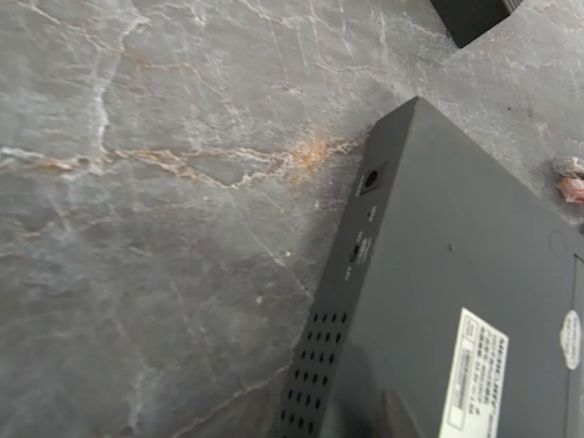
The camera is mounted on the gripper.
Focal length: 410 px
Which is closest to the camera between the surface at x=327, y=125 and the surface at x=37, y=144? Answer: the surface at x=37, y=144
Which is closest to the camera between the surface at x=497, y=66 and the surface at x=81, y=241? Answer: the surface at x=81, y=241
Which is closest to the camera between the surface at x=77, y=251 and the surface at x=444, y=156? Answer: the surface at x=77, y=251
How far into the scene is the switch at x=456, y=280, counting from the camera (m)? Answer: 0.116m
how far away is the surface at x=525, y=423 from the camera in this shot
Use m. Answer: 0.119m
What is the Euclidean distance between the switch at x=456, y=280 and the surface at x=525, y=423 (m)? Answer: 0.044m
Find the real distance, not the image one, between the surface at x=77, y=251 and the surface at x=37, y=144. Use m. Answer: 0.025m
